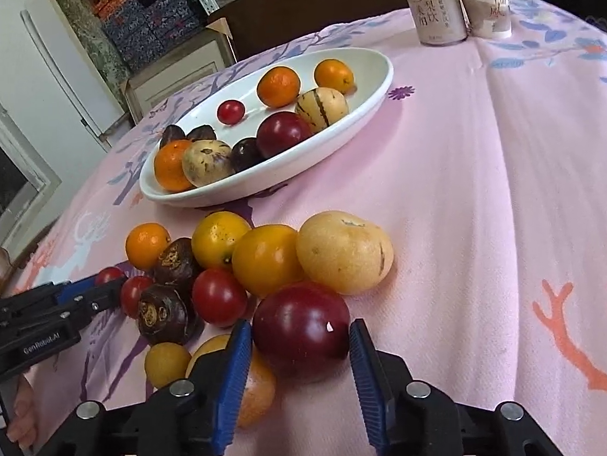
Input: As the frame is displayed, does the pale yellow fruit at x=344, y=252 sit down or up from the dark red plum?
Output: up
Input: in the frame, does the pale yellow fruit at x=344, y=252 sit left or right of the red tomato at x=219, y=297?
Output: right
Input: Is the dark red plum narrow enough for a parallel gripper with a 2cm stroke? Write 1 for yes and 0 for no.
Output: 0
